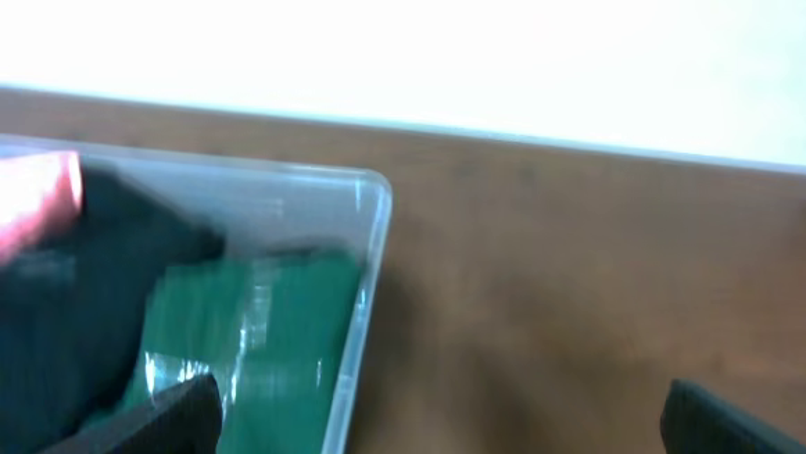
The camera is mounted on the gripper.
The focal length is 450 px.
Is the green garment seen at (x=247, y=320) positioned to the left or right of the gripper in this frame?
Left
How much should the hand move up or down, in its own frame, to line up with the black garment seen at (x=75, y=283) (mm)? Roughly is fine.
Down 68 mm
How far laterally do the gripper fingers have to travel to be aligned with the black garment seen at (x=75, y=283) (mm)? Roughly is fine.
Left 235 mm
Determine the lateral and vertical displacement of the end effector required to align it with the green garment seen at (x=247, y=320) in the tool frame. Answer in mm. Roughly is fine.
Left 120 mm, down 85 mm
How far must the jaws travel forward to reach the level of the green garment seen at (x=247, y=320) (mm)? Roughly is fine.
Roughly 162 mm
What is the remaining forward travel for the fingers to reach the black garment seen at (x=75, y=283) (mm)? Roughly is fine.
Roughly 177 mm
